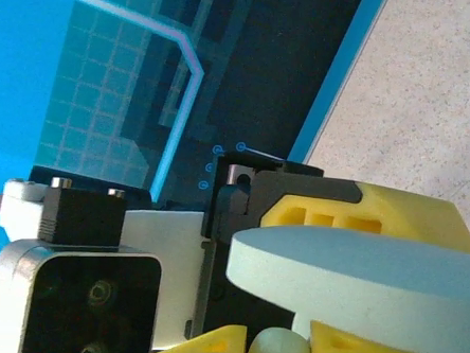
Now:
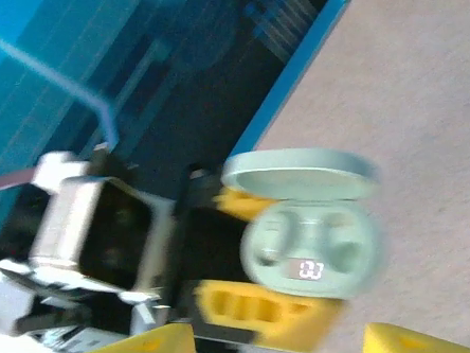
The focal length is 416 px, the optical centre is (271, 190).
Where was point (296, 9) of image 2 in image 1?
out of view
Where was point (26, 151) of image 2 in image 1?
[119, 95]
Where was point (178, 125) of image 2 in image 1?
[265, 41]
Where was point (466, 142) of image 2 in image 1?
out of view
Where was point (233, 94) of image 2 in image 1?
out of view
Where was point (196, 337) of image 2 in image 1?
moved
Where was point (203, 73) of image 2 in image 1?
out of view
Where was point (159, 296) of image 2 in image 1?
out of view
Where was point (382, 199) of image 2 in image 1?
out of view
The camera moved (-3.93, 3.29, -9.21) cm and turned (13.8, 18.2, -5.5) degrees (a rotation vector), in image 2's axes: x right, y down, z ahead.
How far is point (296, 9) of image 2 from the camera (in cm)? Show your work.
In image 1: out of view, so can't triangulate
Estimated depth ~ 85.1 cm
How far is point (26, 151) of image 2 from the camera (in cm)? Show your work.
In image 1: (119, 95)
Lens distortion: small
Corrected for the turn = (119, 95) rotated by (-13.8, -18.2, 5.5) degrees = (-41, 166)
Parallax in x = -41 - 26 = -67 px
Pixels from centre = -41 - 271 = -312 px
Depth = (focal length * move right - pixels from centre * move ahead) / parallax = (416 * (-3.93) - (-312) * (-9.21)) / (-67) = (-1634.88 - 2873.52) / (-67) = -4508.4 / (-67) = 67.3 cm
